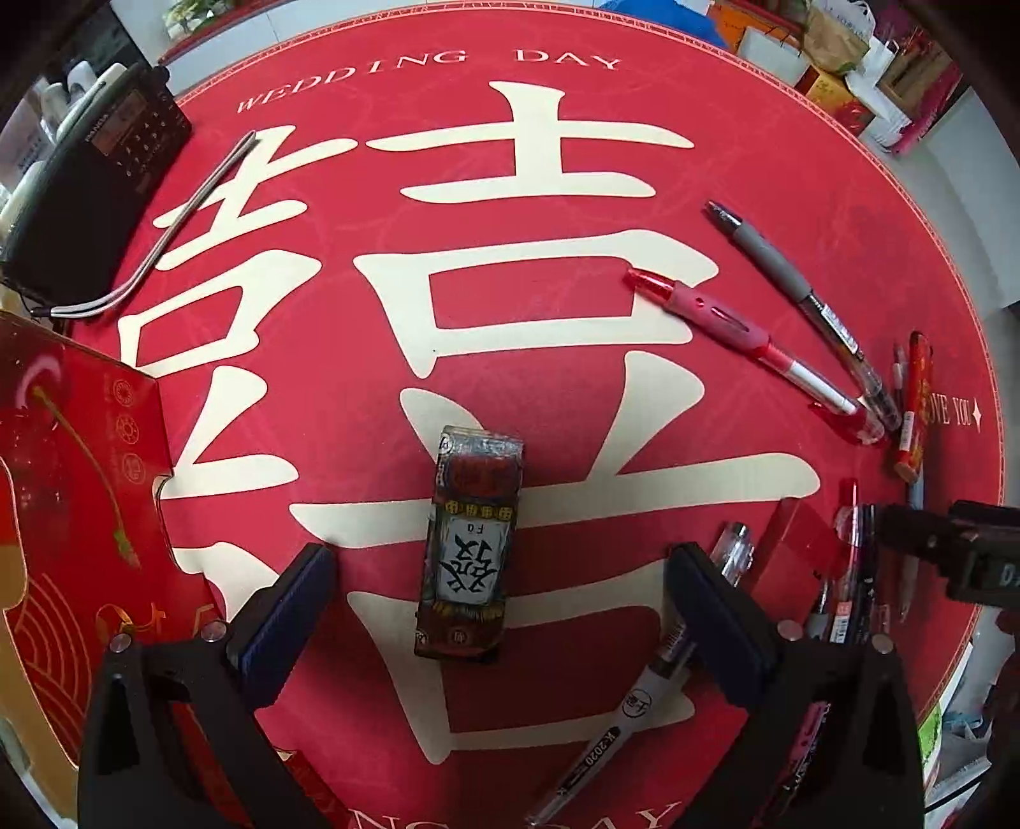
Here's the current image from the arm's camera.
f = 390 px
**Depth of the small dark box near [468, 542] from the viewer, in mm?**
101

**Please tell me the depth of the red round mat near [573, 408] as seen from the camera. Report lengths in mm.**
116

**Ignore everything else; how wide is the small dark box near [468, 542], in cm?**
2.2

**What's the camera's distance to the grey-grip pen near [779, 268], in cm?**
11.6

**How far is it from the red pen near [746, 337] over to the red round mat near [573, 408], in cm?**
6.6

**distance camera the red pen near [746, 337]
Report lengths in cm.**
11.1

